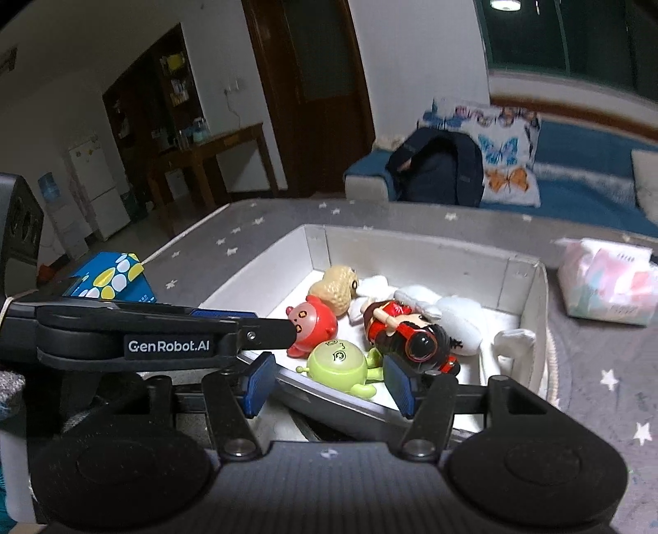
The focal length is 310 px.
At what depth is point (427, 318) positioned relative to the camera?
0.237m

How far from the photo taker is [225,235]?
0.610m

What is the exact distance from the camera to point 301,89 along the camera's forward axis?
7.145 ft

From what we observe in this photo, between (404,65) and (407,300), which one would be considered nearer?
(407,300)

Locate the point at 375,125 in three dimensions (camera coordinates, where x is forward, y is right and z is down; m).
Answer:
(1.891, 0.320, -1.094)

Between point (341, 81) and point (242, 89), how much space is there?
0.857m

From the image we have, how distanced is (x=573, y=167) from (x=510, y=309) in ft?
5.392

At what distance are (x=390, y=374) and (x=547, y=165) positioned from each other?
1816 mm

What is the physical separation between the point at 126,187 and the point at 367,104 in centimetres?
374.6

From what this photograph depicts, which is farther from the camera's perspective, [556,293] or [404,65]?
[404,65]

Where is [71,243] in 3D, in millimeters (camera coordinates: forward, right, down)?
(3170, -3659, -580)

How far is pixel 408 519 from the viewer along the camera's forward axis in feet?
0.120

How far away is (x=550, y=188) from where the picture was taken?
4.077ft

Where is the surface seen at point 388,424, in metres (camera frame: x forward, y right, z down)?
(0.162, 0.034, 0.081)

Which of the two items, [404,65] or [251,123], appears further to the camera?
[251,123]

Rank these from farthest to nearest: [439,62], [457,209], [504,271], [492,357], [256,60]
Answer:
[256,60] > [439,62] > [457,209] > [504,271] > [492,357]

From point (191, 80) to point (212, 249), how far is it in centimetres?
281.9

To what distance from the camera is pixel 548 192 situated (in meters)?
1.206

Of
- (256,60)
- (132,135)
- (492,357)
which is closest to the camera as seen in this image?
(492,357)

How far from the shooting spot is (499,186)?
1.219 metres

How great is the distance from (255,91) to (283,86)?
24.1 cm

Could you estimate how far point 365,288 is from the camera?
0.341 meters

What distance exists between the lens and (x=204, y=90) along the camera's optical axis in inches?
91.02
